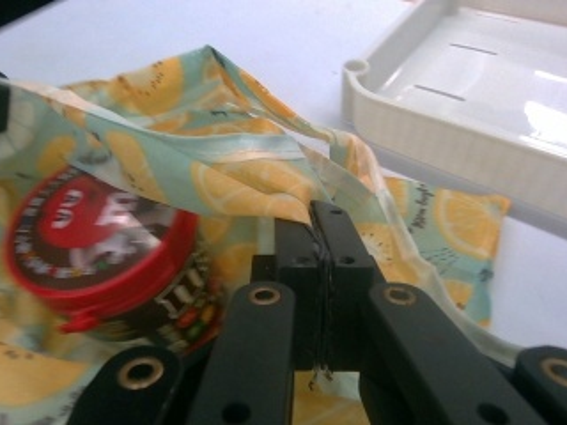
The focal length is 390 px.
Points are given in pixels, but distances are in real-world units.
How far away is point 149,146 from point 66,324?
0.207 feet

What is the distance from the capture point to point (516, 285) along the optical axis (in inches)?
7.19

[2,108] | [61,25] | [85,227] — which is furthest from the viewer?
[61,25]

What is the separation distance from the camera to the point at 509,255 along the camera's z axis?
192 mm

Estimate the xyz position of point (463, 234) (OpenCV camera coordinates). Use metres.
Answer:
(0.083, 0.010, 0.178)

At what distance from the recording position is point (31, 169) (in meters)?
0.169

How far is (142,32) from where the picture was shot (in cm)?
36.3

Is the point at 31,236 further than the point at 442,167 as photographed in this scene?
No

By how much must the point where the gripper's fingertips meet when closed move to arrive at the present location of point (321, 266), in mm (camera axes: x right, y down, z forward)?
(2, 5, -30)

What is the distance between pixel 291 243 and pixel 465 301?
109mm

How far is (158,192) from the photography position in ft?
0.434

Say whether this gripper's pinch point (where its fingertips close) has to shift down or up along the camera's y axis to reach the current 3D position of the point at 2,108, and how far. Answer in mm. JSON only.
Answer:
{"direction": "up", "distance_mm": 49}

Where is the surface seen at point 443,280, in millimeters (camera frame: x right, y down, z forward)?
(69, 30, 168)

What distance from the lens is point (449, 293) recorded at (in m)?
0.164

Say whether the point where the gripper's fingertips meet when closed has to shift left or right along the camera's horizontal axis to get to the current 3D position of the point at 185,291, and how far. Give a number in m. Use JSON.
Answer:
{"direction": "left", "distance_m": 0.041}

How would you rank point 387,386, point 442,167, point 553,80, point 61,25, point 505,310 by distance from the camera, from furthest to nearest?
point 61,25, point 553,80, point 442,167, point 505,310, point 387,386

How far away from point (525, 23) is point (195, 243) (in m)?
0.326

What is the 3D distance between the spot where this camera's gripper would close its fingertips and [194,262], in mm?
48

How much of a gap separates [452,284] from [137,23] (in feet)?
1.220

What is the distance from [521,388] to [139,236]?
10.8 centimetres

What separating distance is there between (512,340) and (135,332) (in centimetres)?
15.4

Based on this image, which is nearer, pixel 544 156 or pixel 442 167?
pixel 544 156

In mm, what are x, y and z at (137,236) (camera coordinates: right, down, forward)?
(-48, 8, 124)

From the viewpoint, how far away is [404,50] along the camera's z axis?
0.927 feet

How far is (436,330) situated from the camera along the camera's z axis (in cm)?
6.2

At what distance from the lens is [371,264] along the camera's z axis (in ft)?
0.260

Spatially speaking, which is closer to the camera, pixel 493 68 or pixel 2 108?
pixel 2 108
